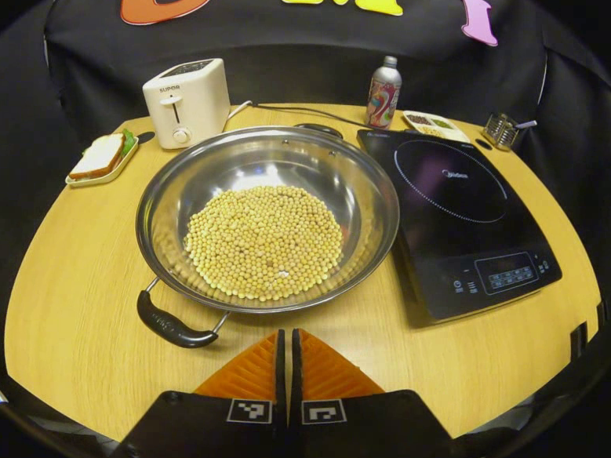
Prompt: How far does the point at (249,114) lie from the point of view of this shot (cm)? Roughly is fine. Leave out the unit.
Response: 50

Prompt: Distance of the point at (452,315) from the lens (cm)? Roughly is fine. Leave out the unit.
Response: 18

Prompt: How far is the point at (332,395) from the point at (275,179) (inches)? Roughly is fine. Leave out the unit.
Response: 11

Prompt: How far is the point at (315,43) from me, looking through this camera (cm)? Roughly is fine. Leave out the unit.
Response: 45

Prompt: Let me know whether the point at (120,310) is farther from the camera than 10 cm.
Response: Yes.

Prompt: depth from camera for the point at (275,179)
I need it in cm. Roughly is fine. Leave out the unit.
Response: 32

